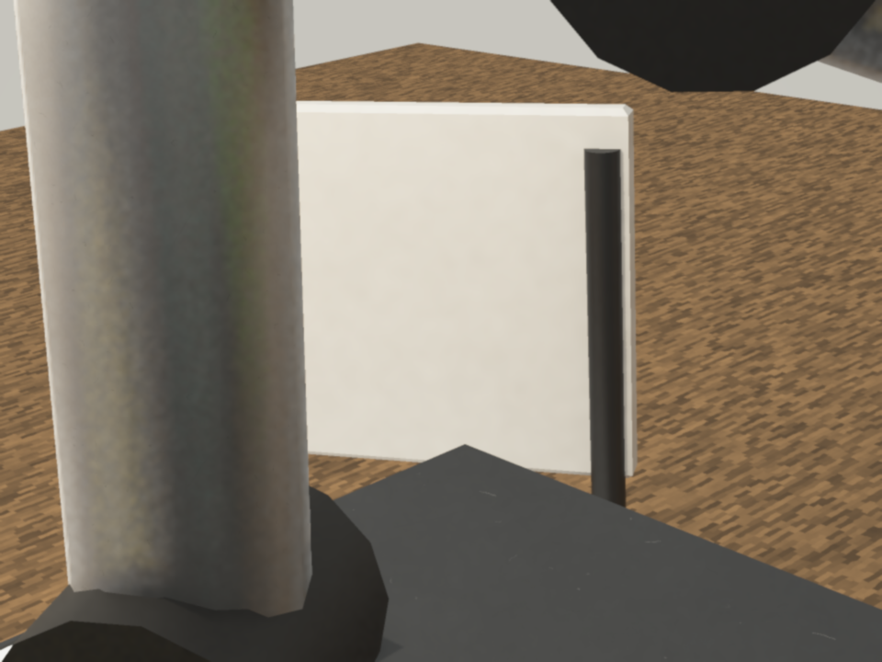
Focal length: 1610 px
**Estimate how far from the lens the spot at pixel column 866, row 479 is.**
About 250.8 centimetres.

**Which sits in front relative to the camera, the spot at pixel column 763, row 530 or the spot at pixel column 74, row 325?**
The spot at pixel column 74, row 325.

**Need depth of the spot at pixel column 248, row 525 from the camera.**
About 41.9 centimetres.

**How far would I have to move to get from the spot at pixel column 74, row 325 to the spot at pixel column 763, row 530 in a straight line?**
About 207.0 centimetres.

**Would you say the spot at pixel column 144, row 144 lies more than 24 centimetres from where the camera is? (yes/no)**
Yes.

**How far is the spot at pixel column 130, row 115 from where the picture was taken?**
About 37.3 centimetres.

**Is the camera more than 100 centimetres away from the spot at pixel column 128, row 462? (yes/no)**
No.

